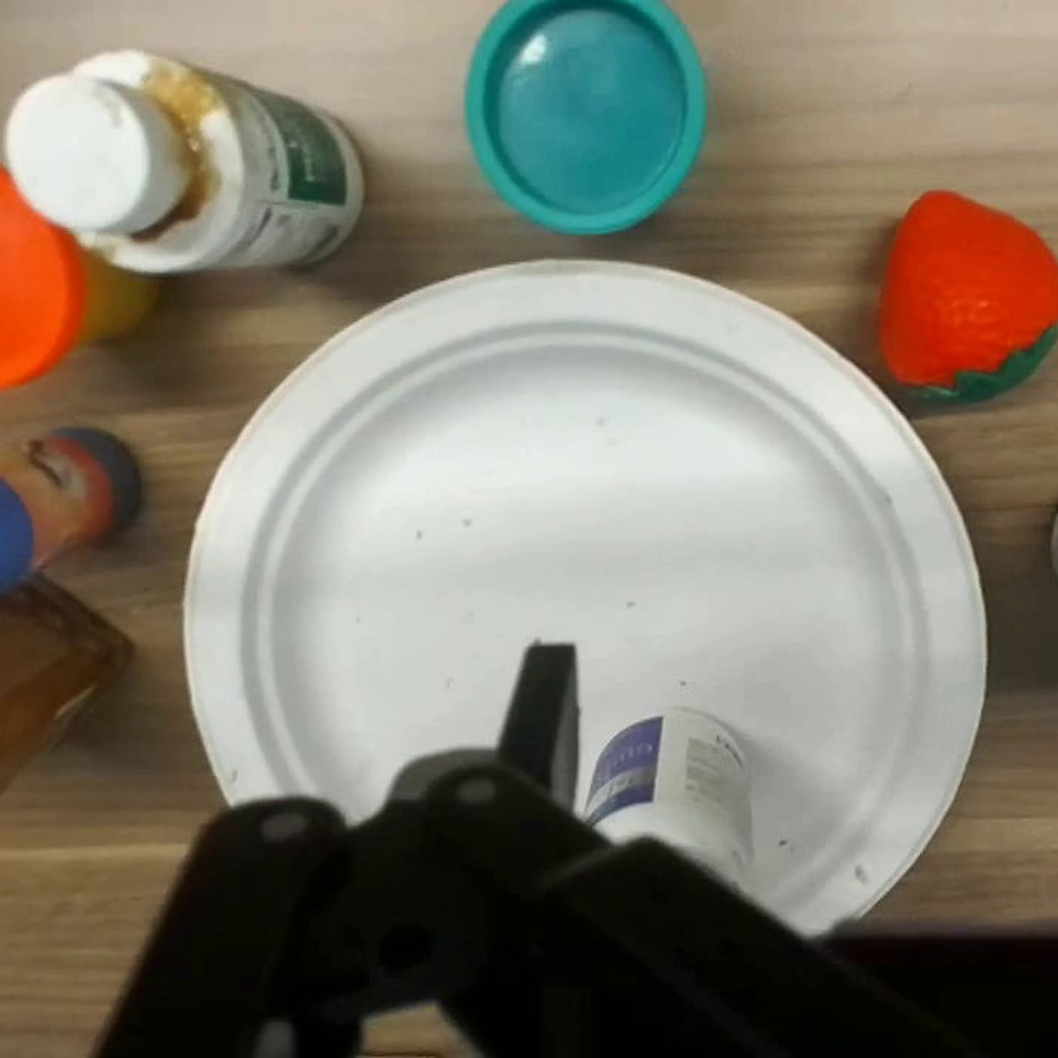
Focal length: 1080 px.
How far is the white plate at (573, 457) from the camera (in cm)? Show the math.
True size ≈ 21.1 cm
Opposite edges: (214, 484), (985, 656)
Size in the image = √((985 − 214)² + (656 − 484)²) = 790 px
Depth = focal length × true size ÷ size in the image = 1080 × 21.1 ÷ 790 = 28.8 cm
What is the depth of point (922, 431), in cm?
29.4
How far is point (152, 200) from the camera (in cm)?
19.7
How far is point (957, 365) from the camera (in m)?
0.249
